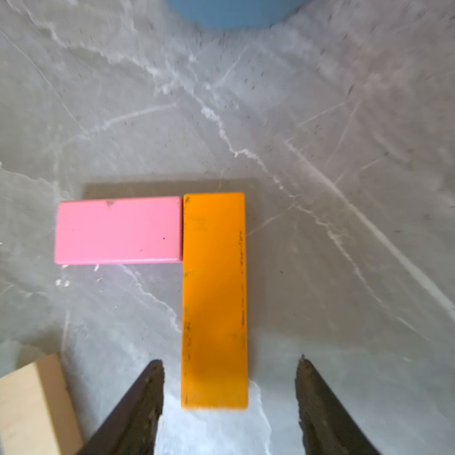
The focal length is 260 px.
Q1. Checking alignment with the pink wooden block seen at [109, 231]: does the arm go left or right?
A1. left

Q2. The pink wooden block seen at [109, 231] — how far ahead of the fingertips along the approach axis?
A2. 43 millimetres

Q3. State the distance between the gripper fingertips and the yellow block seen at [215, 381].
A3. 10 millimetres

